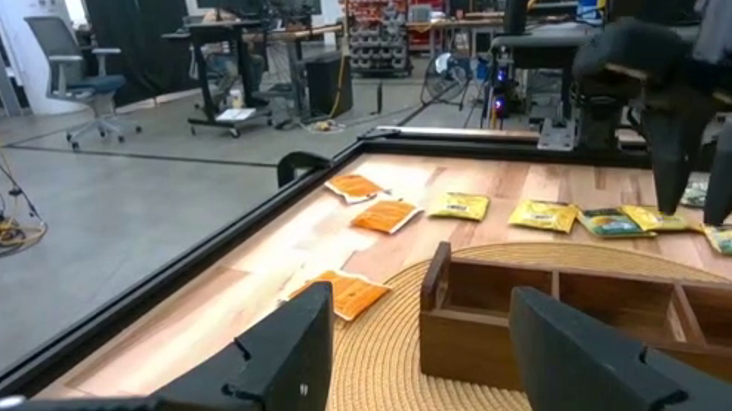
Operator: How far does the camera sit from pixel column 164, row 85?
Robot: approximately 16.1 feet
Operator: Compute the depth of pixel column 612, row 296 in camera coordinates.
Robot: approximately 1.1 feet
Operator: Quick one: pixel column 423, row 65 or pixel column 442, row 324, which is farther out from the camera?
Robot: pixel column 423, row 65
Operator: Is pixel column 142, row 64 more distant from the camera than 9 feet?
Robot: yes
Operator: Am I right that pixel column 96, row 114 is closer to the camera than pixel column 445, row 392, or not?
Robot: no
